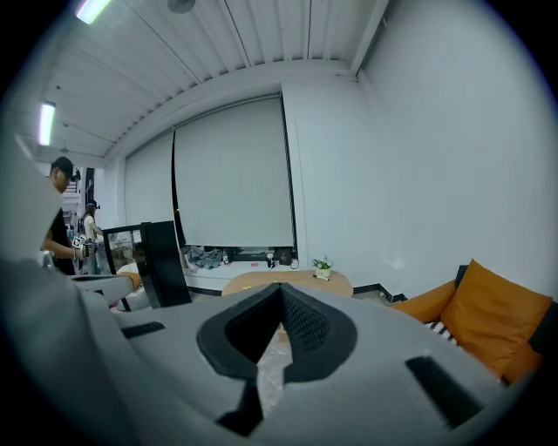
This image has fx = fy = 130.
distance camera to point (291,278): 108 cm
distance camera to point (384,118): 96 cm
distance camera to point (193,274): 151 cm
